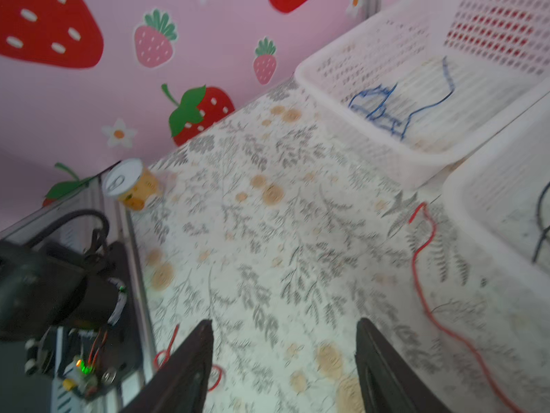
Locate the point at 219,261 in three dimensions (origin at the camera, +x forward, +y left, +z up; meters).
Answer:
(0.343, 0.080, -0.074)

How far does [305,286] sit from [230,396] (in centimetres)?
13.5

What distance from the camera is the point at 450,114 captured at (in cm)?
36.1

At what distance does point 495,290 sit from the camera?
0.772 ft

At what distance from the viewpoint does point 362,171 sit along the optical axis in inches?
13.98

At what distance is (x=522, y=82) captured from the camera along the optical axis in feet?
1.17

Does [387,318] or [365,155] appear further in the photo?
[365,155]

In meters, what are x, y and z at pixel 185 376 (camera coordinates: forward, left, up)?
(0.074, 0.027, -0.049)

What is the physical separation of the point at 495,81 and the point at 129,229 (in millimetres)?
675

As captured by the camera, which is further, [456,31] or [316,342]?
[456,31]

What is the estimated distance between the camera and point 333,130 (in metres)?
0.40

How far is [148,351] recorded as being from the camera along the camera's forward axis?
1.001 feet

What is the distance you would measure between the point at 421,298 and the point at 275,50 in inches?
21.88

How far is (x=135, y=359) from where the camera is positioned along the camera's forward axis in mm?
295

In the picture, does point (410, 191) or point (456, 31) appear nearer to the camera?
point (410, 191)

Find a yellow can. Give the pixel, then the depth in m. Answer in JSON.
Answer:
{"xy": [133, 185], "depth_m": 0.390}

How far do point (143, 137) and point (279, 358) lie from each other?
0.50 m

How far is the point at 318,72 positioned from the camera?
36.8cm
